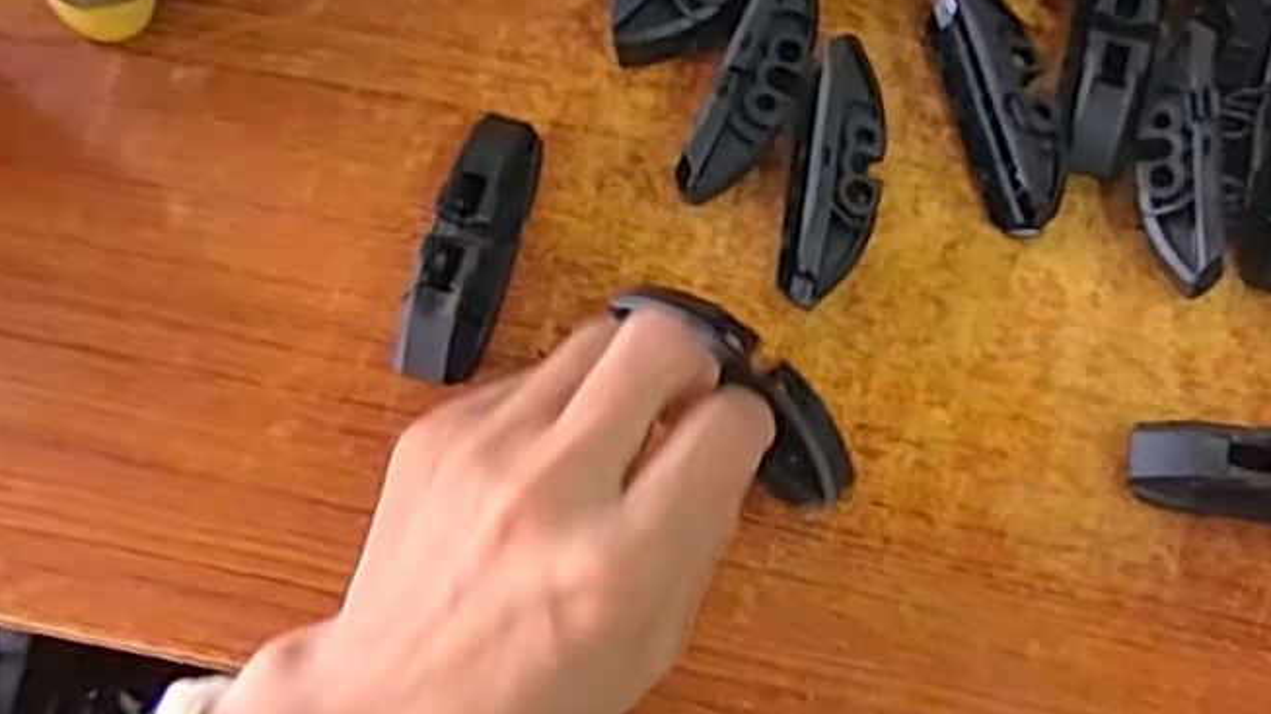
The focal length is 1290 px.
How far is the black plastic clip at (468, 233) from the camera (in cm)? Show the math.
Edge pixels: (507, 116), (426, 385)
Physical size ~ 7.2 cm
Apparent size = sqrt((507 - 426)**2 + (385 - 116)**2) = 281 px
Depth = focal length * physical size / apparent size = 1290 * 7.2 / 281 = 33.1 cm
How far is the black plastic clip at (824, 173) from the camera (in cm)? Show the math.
Edge pixels: (848, 35), (817, 307)
Physical size ~ 7.1 cm
Apparent size = sqrt((848 - 817)**2 + (307 - 35)**2) = 274 px
Depth = focal length * physical size / apparent size = 1290 * 7.1 / 274 = 33.4 cm
